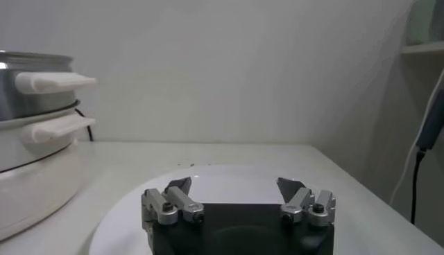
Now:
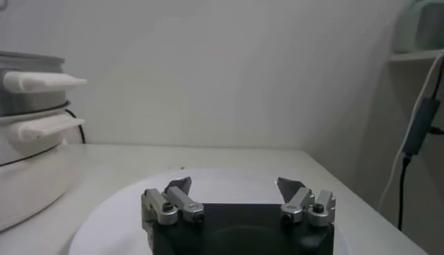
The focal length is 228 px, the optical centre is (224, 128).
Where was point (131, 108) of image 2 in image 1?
[138, 106]
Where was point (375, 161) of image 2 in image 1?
[386, 156]
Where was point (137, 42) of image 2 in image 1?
[143, 39]
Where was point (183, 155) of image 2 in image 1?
[192, 152]
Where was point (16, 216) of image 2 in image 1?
[31, 217]
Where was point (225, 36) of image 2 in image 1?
[232, 30]
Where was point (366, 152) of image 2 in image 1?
[377, 146]
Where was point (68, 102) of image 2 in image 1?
[77, 101]
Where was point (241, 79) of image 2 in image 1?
[249, 74]
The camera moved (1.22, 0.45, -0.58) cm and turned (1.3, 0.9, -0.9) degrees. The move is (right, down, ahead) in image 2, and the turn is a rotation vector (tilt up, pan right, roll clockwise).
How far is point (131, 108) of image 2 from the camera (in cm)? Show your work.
Same point in image 1: (138, 106)
Lens distortion: small
Without the rotation = (138, 106) rotated by (-1.3, -0.9, 0.9) degrees = (134, 110)
Shift in x = 134 - 131 = 3 px, too small to triangulate
Estimated depth ≈ 62.6 cm
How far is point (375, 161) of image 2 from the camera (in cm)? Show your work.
Same point in image 1: (386, 156)
Lens distortion: small
Without the rotation = (386, 156) rotated by (-1.3, -0.9, 0.9) degrees = (381, 163)
Shift in x = 381 - 375 = 6 px, too small to triangulate
Estimated depth ≈ 69.4 cm
